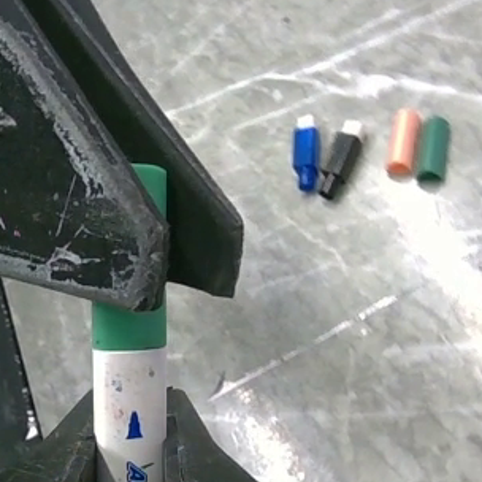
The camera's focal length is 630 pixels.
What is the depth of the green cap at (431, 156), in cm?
32.5
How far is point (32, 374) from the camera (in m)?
0.393
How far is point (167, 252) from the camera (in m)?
0.095
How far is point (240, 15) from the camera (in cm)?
39.3
